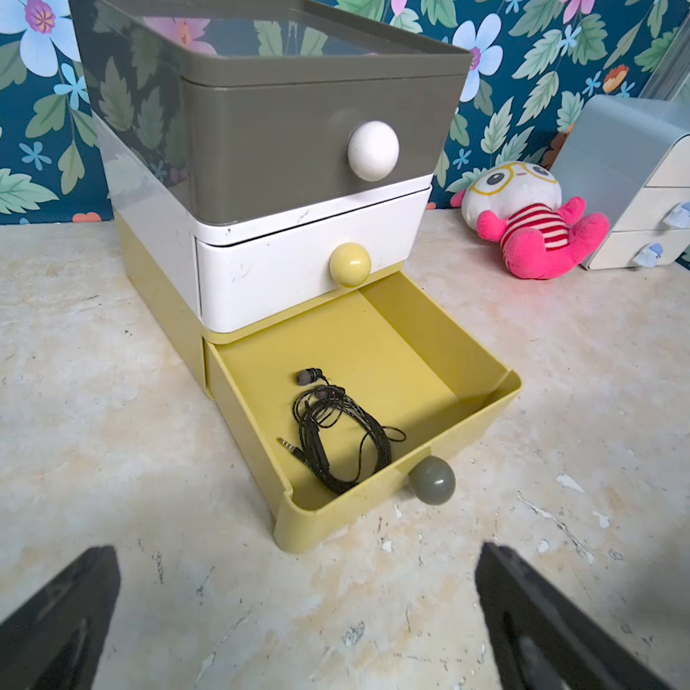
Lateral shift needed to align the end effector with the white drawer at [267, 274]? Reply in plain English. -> 0.9 inches to the left to line up with the white drawer at [267, 274].
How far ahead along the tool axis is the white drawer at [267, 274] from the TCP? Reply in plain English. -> 6.9 inches forward.
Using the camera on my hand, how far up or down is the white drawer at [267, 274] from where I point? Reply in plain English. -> 0.6 inches up in the wrist view.
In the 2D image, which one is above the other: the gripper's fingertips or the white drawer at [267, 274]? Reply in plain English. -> In the 2D image, the white drawer at [267, 274] is above the gripper's fingertips.
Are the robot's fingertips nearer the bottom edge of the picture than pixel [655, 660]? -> No.
